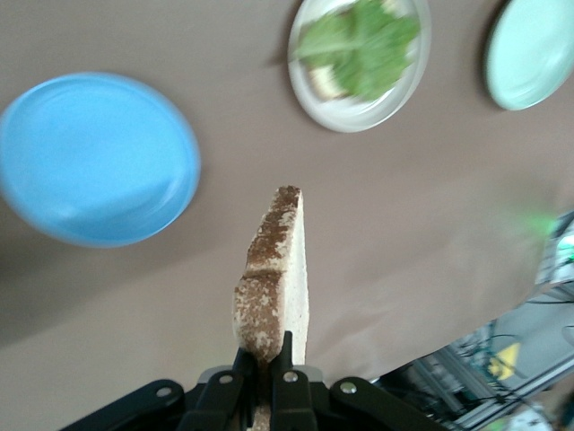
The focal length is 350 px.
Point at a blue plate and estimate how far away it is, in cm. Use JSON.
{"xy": [100, 153], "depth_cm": 40.0}
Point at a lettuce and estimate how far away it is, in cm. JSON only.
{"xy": [363, 40], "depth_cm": 44.2}
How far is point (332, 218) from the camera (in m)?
0.580
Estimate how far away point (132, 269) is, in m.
0.485
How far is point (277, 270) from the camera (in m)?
0.147
